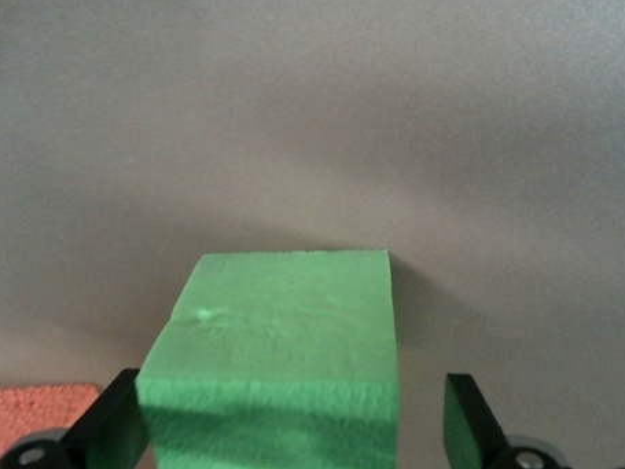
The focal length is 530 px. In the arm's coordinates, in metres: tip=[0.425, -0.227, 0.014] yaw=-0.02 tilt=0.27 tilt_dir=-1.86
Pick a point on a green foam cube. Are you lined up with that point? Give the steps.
Green foam cube: pixel (275, 394)
Where the gripper would land: (297, 402)
Error right in the image ~ 0.001 m
Error up in the image ~ 0.034 m
Image right, in the arm's axes = (cos(yaw), sin(yaw)) = (cos(-0.02), sin(-0.02)) = (1.000, -0.020)
Image up, in the arm's axes = (-sin(yaw), cos(yaw)) = (0.020, 1.000)
Move = error right * image right + error up * image up = 0.001 * (1.000, -0.020) + 0.034 * (0.020, 1.000) = (0.002, 0.034) m
Target = tip + move = (0.425, -0.227) + (0.002, 0.034) = (0.427, -0.193) m
Length of the move = sqrt(0.002**2 + 0.034**2) = 0.034 m
Lined up (within 0.02 m)? 0.034 >= 0.02, so no
